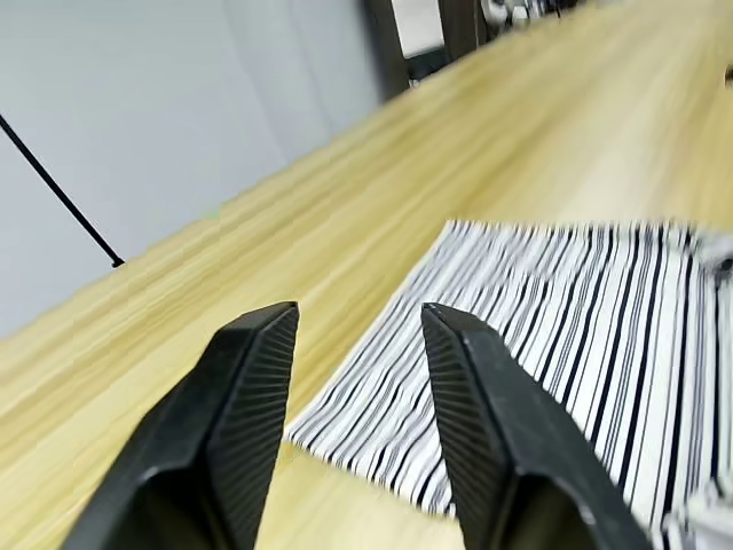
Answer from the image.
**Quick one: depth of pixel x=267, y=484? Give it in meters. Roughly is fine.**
0.07 m

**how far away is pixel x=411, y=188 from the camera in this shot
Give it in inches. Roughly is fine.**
24 in

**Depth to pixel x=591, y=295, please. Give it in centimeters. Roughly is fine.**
29 cm

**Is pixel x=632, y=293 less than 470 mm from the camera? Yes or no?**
Yes

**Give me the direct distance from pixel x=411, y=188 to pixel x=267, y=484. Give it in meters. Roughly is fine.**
0.59 m

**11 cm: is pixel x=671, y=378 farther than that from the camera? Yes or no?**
Yes

